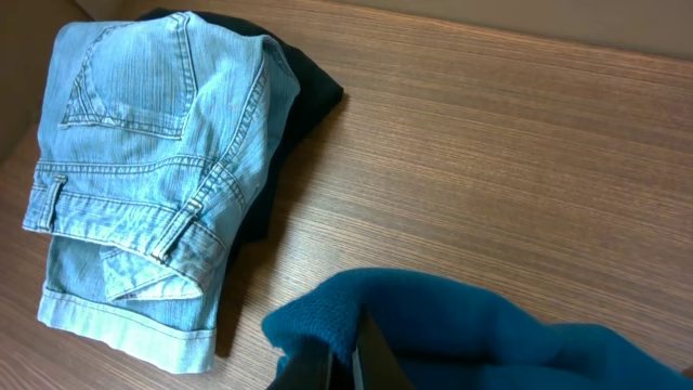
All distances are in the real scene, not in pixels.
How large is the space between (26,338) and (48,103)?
23.9 cm

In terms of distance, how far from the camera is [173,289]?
291 mm

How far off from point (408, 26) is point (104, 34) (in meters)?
0.309

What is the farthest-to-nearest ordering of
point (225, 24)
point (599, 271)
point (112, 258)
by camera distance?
1. point (225, 24)
2. point (112, 258)
3. point (599, 271)

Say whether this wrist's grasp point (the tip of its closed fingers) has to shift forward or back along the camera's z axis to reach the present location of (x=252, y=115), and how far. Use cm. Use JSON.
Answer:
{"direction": "forward", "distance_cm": 19.6}

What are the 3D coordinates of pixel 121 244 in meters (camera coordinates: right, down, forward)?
(-0.174, 0.038, 0.270)

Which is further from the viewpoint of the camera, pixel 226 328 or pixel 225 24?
pixel 225 24

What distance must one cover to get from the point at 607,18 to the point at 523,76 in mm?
81

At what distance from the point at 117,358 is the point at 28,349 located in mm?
105

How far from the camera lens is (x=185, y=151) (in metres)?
0.287

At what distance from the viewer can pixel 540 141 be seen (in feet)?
1.056

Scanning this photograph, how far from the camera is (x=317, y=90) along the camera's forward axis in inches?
13.81

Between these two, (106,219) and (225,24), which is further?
(225,24)

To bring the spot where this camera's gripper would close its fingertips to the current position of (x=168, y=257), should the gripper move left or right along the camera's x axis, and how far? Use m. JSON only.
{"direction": "left", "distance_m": 0.128}

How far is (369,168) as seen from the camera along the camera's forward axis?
0.346 m

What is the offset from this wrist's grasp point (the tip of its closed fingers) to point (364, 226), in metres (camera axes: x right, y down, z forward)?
(0.017, -0.005, 0.232)

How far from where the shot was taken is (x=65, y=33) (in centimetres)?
34.1

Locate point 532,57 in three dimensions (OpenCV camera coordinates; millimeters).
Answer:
(188, -140, 353)

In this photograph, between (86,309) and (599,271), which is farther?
(86,309)

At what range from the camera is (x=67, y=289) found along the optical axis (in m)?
0.333

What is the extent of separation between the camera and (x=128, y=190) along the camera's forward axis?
302mm

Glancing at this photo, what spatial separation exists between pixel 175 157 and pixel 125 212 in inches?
2.53

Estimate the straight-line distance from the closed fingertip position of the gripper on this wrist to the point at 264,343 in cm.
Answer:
24.4

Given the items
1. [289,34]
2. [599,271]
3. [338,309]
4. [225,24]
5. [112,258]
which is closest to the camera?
[338,309]

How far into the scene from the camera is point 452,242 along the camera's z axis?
30.6 cm

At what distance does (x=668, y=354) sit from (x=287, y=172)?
13.47 inches

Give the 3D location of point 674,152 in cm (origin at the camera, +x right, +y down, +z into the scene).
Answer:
(27.9, -3.7, 29.6)
